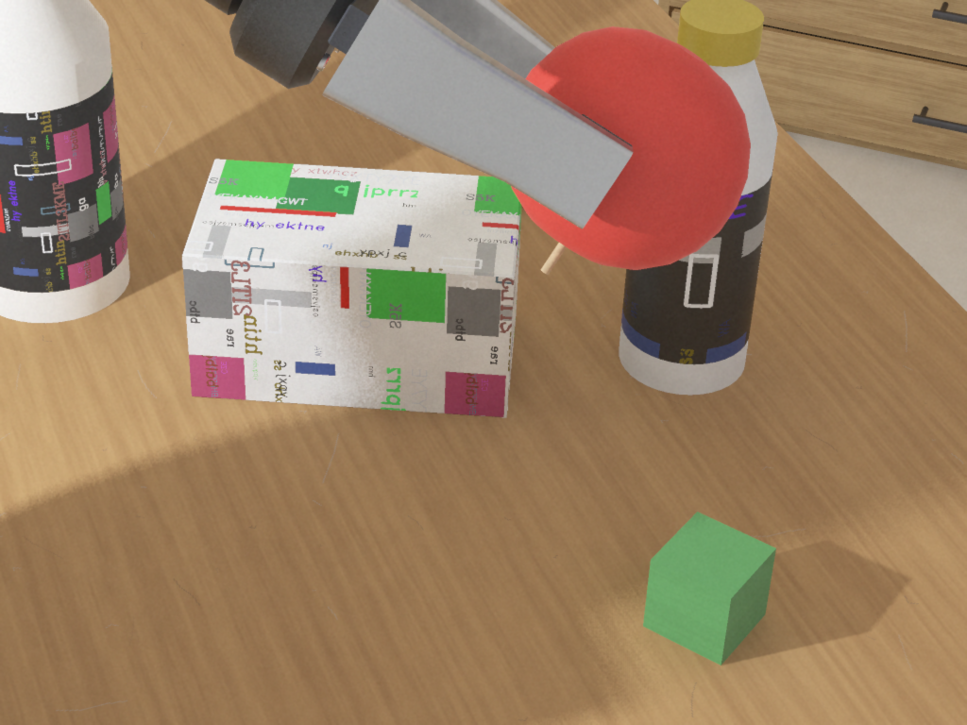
Q1. Work out how far the cube seen at column 708, row 587 is from the box seen at column 353, row 288. Give it in centimeters. Reply in plain English.
A1. In the real scene, the cube seen at column 708, row 587 and the box seen at column 353, row 288 are separated by 18.0 centimeters, point to point.

Q2. At what distance from the camera does the point at column 272, row 213 appear? Give it in centimeters. Reply in plain English.
A2. Measured from the camera, the point at column 272, row 213 is 75.3 centimeters away.

Q3. Camera-wise, the cube seen at column 708, row 587 or the point at column 159, row 377, which is closer? Reply in plain English.
A3. When the cube seen at column 708, row 587 and the point at column 159, row 377 are compared by distance to the camera, the closer is the cube seen at column 708, row 587.

Q4. For this image, determine the depth of the box seen at column 353, row 288. Give it in centimeters. Reply in plain English.
A4. From the lens, the box seen at column 353, row 288 is about 73.3 centimeters away.

